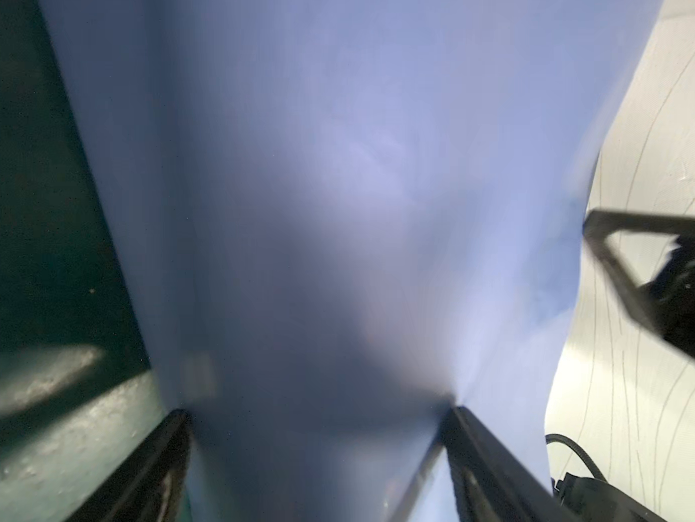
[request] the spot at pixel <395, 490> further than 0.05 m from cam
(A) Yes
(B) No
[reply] (A)
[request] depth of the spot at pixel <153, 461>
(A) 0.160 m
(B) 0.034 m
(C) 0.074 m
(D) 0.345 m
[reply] (C)
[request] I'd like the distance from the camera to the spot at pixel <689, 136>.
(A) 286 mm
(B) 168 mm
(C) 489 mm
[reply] (C)
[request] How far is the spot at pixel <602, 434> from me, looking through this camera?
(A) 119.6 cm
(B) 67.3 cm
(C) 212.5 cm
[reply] (B)
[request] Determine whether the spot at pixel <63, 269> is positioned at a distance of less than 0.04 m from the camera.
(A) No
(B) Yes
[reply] (A)
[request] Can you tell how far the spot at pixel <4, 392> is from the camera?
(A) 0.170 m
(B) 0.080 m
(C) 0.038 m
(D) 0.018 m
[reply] (B)
